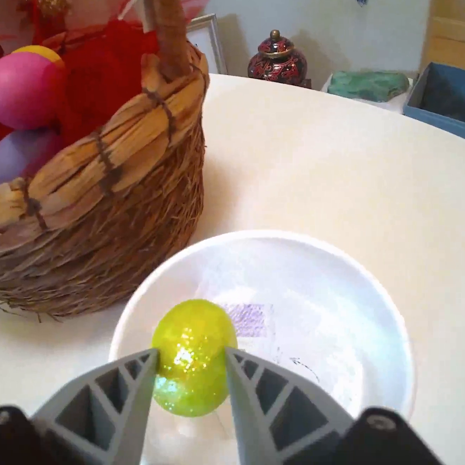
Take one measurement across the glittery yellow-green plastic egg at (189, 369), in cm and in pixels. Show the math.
Physical span ≈ 4.4 cm
Edge pixels: (181, 415), (202, 299)
Span in pixels = √((202 − 181)² + (415 − 299)²) = 118 px
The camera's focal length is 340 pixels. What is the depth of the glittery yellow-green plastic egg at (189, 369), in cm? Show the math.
Distance from the camera = focal length × physical span / span in pixels = 340 × 4.4 / 118 = 12.7 cm
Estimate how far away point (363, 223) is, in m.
0.242
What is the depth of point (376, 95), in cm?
105.5
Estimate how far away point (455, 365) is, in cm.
17.3
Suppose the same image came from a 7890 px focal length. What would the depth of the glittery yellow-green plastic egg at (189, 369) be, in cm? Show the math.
Distance from the camera = focal length × physical span / span in pixels = 7890 × 4.4 / 118 = 294.2 cm
